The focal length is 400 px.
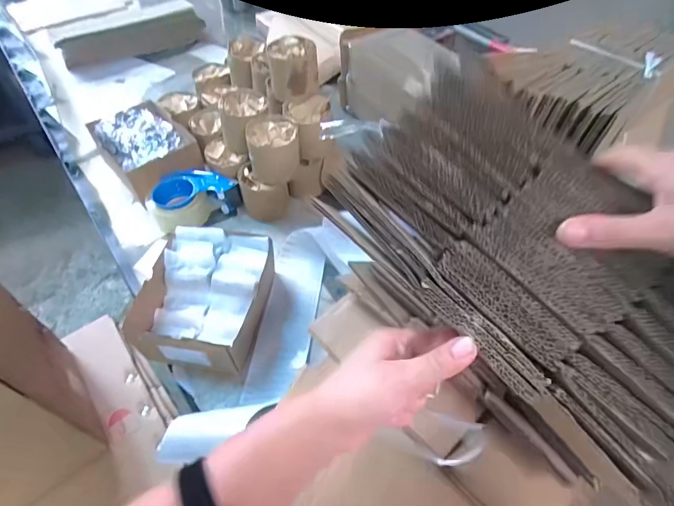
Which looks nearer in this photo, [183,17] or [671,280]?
[671,280]

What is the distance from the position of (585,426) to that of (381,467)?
20.6 centimetres

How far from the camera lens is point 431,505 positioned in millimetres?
387

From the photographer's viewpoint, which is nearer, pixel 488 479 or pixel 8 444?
pixel 488 479

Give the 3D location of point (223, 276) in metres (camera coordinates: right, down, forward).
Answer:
(-0.177, 0.036, 0.620)

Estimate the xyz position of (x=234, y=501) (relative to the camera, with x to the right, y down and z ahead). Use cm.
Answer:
(-6.4, 15.4, 24.8)

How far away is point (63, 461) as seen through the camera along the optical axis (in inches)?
25.55

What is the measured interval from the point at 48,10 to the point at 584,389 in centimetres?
183.0

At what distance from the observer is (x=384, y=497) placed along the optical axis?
391 mm

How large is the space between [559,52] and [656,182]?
1.409ft

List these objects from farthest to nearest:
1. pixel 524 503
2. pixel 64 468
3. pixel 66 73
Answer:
pixel 66 73 → pixel 64 468 → pixel 524 503

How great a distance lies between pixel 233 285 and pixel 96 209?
38.4 centimetres

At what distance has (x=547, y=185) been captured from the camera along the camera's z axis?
0.962 ft

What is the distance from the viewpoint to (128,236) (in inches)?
28.98

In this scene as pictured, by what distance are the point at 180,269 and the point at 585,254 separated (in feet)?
1.737

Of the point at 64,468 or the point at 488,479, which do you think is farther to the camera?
the point at 64,468

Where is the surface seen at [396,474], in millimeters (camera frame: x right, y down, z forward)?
(59, 220, 400)

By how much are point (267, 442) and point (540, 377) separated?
18.7cm

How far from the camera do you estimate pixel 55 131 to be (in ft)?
3.022

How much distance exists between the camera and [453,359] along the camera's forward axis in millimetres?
280

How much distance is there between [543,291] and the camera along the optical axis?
0.921 feet

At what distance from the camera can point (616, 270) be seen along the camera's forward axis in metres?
0.277

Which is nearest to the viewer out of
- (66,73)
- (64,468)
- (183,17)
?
(64,468)
